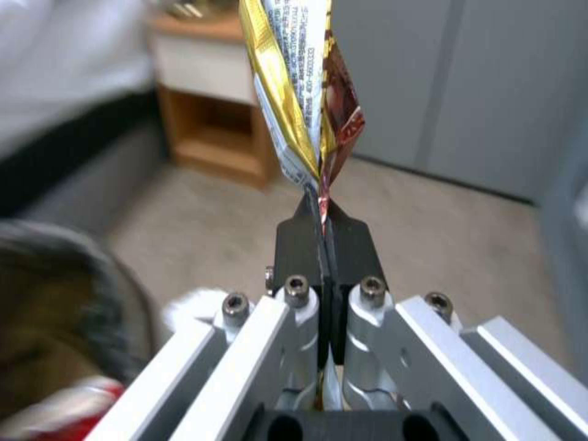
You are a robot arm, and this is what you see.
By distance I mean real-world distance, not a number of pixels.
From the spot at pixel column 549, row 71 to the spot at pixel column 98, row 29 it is 131.2 cm.
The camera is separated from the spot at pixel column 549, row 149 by 95.4 cm.
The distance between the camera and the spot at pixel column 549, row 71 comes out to 87.3 cm.
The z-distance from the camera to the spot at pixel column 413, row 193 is 109.8 cm.
